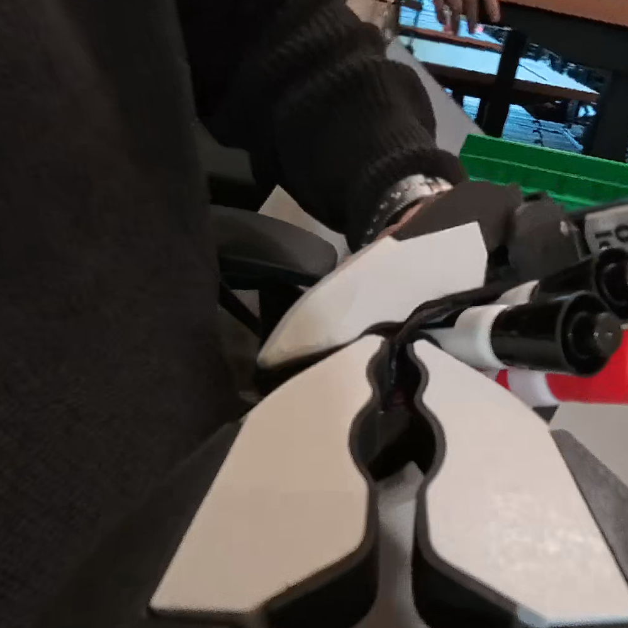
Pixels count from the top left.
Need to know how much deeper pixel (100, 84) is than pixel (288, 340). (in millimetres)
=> 82 millimeters behind.
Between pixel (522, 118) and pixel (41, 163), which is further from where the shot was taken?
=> Pixel (522, 118) is further.
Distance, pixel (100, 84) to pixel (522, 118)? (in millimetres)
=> I'd say 3572 millimeters.
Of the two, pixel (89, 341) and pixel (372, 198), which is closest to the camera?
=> Pixel (89, 341), by the look of it.
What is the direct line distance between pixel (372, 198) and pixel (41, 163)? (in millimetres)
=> They're about 149 millimeters apart.
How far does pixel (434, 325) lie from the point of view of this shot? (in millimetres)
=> I'd estimate 141 millimeters.
